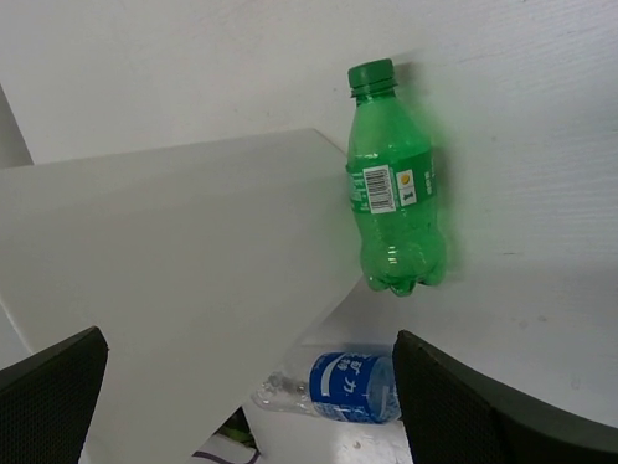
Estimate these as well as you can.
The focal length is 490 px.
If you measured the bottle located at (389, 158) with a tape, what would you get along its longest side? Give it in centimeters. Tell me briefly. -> Maybe 16.1 centimetres.
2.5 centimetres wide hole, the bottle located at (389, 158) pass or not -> Nope.
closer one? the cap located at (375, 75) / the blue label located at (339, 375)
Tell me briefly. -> Should be the cap.
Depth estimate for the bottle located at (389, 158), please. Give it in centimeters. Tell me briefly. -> 31.5 centimetres.
